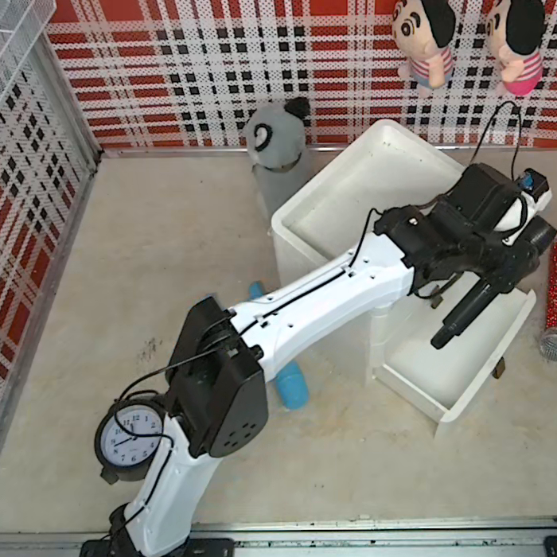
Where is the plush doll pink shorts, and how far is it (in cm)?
(516, 25), 95.6 cm
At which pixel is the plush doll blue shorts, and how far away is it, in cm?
(424, 21), 93.0 cm
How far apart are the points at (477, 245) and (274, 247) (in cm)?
27.5
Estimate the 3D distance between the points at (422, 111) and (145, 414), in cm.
78.7
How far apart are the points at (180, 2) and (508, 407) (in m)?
0.863
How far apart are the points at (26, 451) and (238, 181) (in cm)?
58.7
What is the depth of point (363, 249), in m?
0.576
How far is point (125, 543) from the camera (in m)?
0.640
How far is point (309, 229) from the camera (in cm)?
80.4
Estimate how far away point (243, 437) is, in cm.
53.2
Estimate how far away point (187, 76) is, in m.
1.143
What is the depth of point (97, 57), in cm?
109.7
